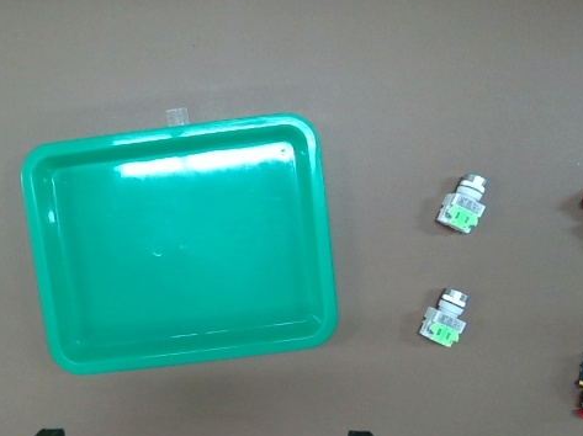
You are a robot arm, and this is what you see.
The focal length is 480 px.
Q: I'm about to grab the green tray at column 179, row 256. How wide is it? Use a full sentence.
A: The real-world width of the green tray at column 179, row 256 is close to 33 centimeters.
